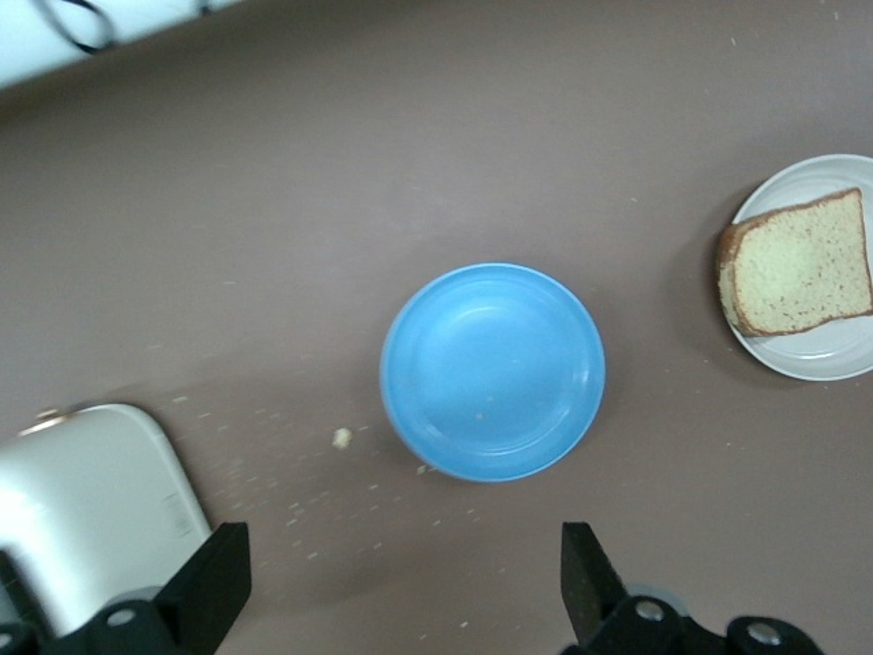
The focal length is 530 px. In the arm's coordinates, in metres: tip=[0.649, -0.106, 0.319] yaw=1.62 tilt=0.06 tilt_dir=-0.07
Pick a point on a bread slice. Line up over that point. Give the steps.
Bread slice: at (793, 262)
Going straight down, the gripper lands at: (432, 349)
Gap right in the image ~ 0.316 m
Gap up in the image ~ 0.073 m
Image right, in the arm's axes = (cos(yaw), sin(yaw)) = (cos(1.62), sin(1.62)) = (-0.049, 0.999)
Image up, in the arm's axes = (-sin(yaw), cos(yaw)) = (-0.999, -0.049)
Move = gap right * image right + gap up * image up = 0.316 * (-0.049, 0.999) + 0.073 * (-0.999, -0.049) = (-0.088, 0.312) m
New position = tip + move = (0.649, -0.106) + (-0.088, 0.312) = (0.561, 0.206) m
Length of the move = sqrt((-0.088)**2 + 0.312**2) = 0.324 m
Lined up before the move (within 0.02 m)? 0.324 >= 0.02, so no
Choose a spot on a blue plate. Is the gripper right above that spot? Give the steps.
Blue plate: at (495, 367)
Going straight down, the gripper lands at: (432, 349)
Gap right in the image ~ 0.058 m
Gap up in the image ~ -0.019 m
Image right, in the arm's axes = (cos(yaw), sin(yaw)) = (cos(1.62), sin(1.62)) = (-0.049, 0.999)
Image up, in the arm's axes = (-sin(yaw), cos(yaw)) = (-0.999, -0.049)
Move = gap right * image right + gap up * image up = 0.058 * (-0.049, 0.999) + (-0.019) * (-0.999, -0.049) = (0.016, 0.059) m
New position = tip + move = (0.649, -0.106) + (0.016, 0.059) = (0.665, -0.047) m
Length of the move = sqrt(0.016**2 + 0.059**2) = 0.061 m
Lined up (within 0.02 m)? 0.061 >= 0.02, so no
